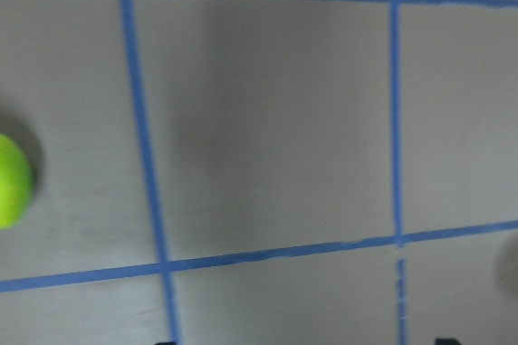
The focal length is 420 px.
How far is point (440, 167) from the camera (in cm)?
43.6
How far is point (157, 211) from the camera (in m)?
0.37
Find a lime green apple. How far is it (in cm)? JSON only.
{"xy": [5, 174], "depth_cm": 28.5}
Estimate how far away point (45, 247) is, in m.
0.35
